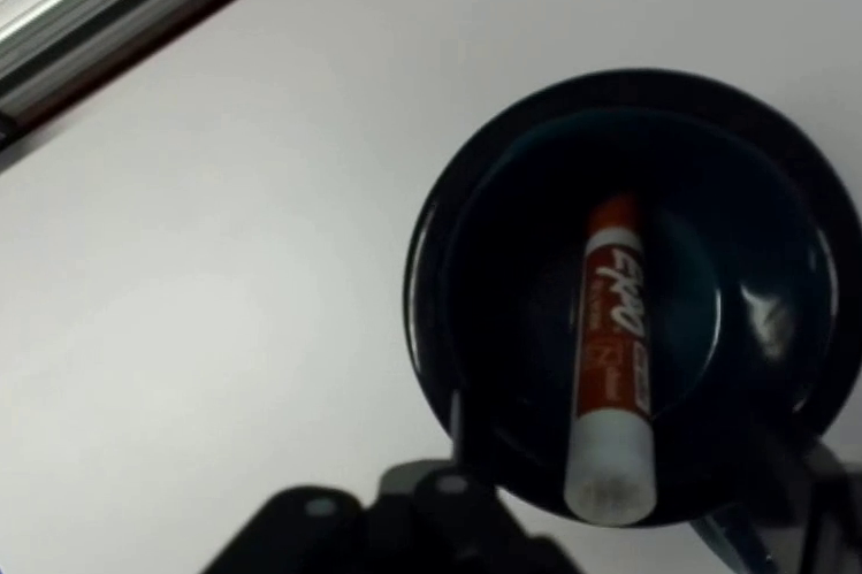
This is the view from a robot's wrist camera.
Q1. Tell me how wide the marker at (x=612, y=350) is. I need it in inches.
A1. 0.7 in

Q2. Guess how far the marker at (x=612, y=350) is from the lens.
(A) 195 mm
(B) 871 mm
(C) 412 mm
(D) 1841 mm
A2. A

